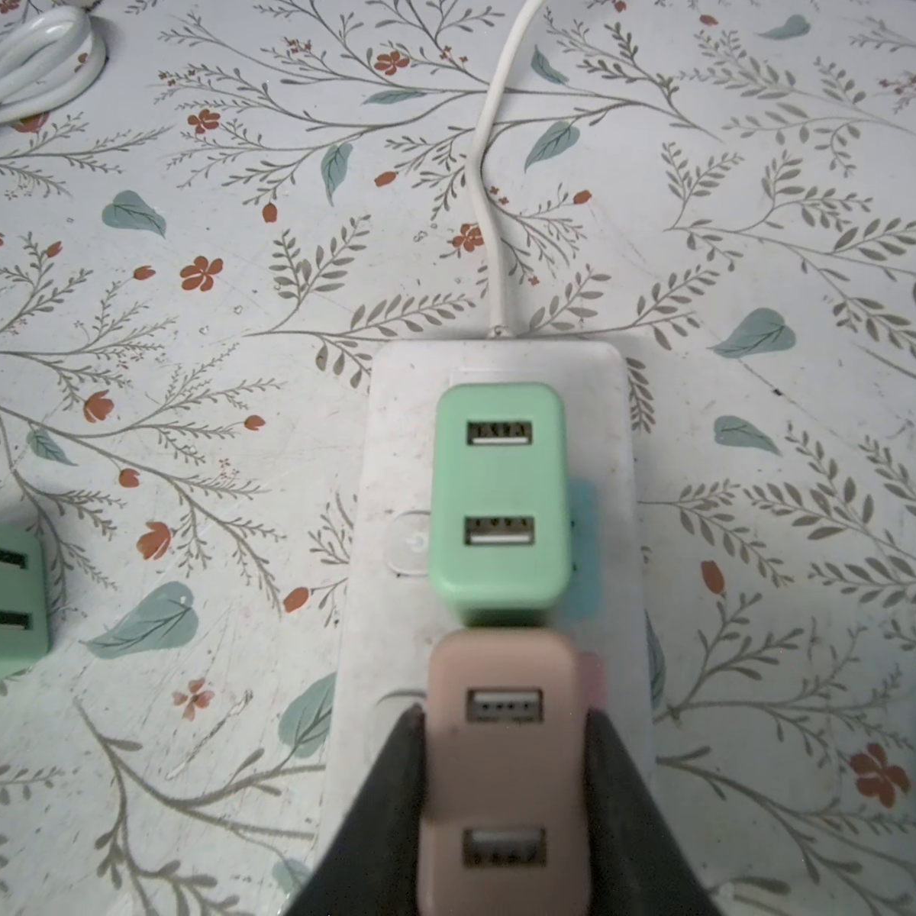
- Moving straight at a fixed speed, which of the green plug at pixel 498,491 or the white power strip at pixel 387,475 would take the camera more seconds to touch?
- the white power strip
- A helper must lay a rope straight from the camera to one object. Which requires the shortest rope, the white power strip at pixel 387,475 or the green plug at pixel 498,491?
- the green plug
